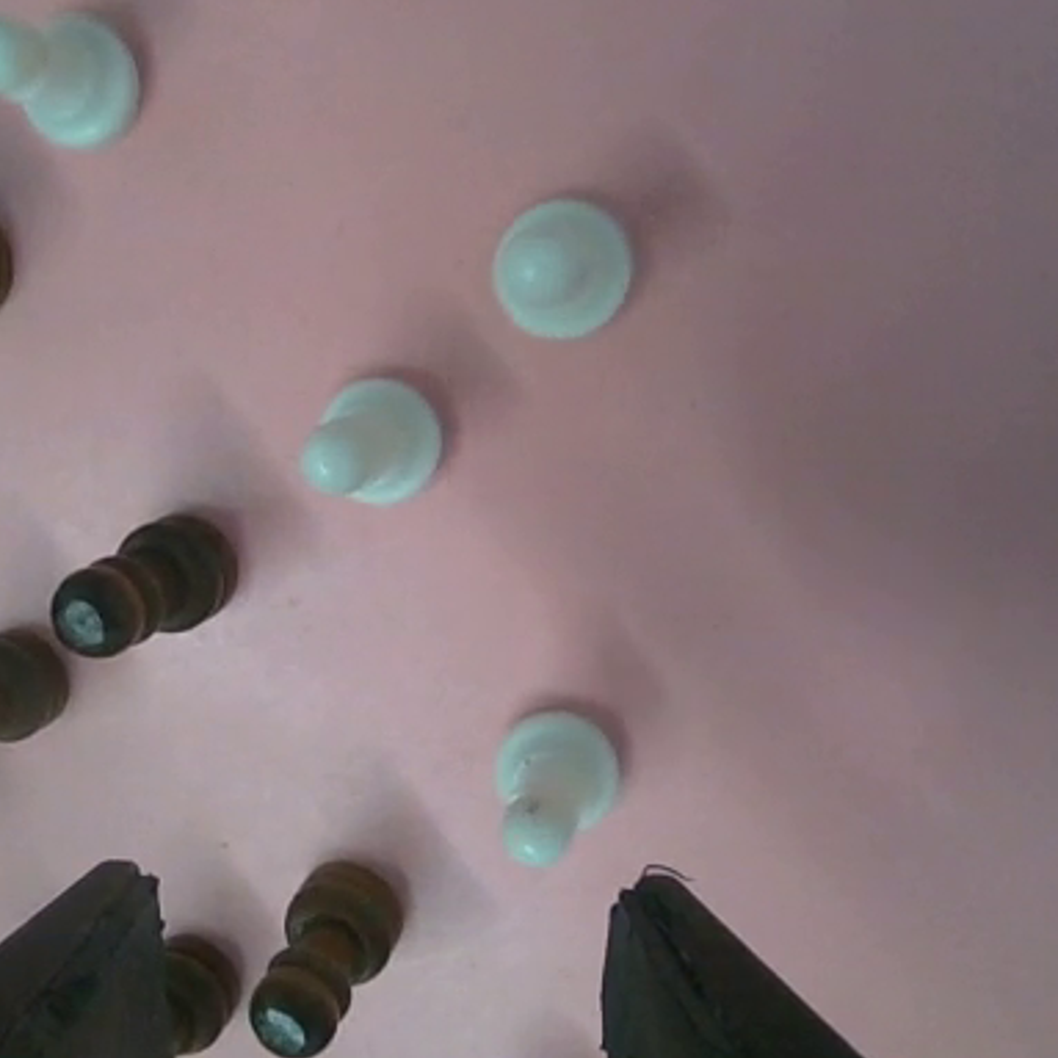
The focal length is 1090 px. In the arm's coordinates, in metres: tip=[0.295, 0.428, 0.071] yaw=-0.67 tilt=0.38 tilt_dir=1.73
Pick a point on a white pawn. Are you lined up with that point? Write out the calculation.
White pawn: at (64, 70)
Going straight down, the gripper lands at: (500, 737)
Offset right in the image ≈ -0.054 m
Offset up in the image ≈ 0.082 m
Image right, in the arm's axes = (cos(yaw), sin(yaw)) = (cos(-0.67), sin(-0.67)) = (0.784, -0.621)
Image up, in the arm's axes = (-sin(yaw), cos(yaw)) = (0.621, 0.784)
Move = offset right × image right + offset up × image up = -0.054 × (0.784, -0.621) + 0.082 × (0.621, 0.784) = (0.009, 0.098) m
Goal = tip + move = (0.295, 0.428) + (0.009, 0.098) = (0.304, 0.526) m
Length of the move = √(0.009² + 0.098²) = 0.098 m
Lined up (within 0.02 m)? 0.098 ≥ 0.02, so no
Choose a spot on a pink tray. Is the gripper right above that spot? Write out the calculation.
Pink tray: at (882, 520)
Going straight down, the gripper lands at: (500, 737)
Offset right in the image ≈ 0.043 m
Offset up in the image ≈ 0.031 m
Image right, in the arm's axes = (cos(yaw), sin(yaw)) = (cos(-0.67), sin(-0.67)) = (0.784, -0.621)
Image up, in the arm's axes = (-sin(yaw), cos(yaw)) = (0.621, 0.784)
Move = offset right × image right + offset up × image up = 0.043 × (0.784, -0.621) + 0.031 × (0.621, 0.784) = (0.053, -0.002) m
Goal = tip + move = (0.295, 0.428) + (0.053, -0.002) = (0.348, 0.426) m
Length of the move = √(0.053² + (-0.002)²) = 0.053 m
Lined up (within 0.02 m)? 0.053 ≥ 0.02, so no
